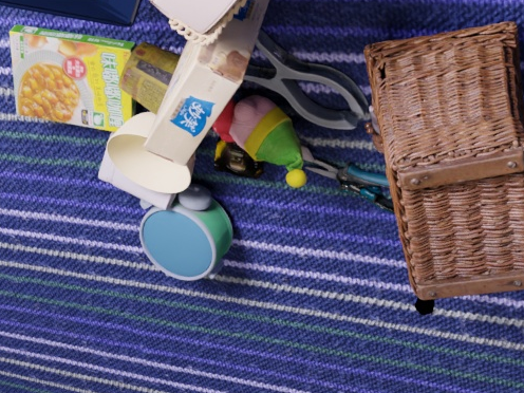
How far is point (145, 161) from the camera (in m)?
1.224
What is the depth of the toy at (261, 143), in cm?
118.7
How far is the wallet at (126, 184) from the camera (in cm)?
133.3
